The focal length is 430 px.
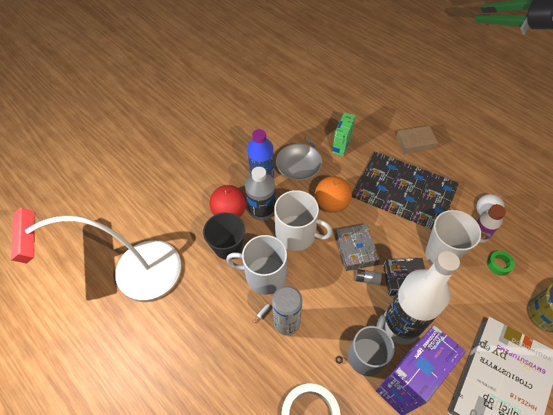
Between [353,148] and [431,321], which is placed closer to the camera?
[431,321]

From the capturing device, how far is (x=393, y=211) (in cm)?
99.4

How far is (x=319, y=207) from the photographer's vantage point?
1.015 meters

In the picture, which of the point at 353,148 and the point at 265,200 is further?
the point at 353,148

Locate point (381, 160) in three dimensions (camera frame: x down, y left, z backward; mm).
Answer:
(-117, -258, -1071)

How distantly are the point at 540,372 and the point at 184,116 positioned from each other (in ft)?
3.240

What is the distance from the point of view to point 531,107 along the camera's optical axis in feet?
3.836

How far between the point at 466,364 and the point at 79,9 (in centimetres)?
152.3

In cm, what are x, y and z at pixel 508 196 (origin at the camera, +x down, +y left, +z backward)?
(-2.7, -54.5, -102.1)

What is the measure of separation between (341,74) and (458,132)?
1.197 ft

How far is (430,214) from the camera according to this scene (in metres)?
0.987

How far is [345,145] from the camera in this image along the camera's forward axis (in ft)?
3.467

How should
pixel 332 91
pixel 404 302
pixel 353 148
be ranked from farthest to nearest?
1. pixel 332 91
2. pixel 353 148
3. pixel 404 302

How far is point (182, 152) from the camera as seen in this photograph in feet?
3.644

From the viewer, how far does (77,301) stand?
2.970 ft

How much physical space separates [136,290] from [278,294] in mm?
321

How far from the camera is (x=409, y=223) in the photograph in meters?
0.987
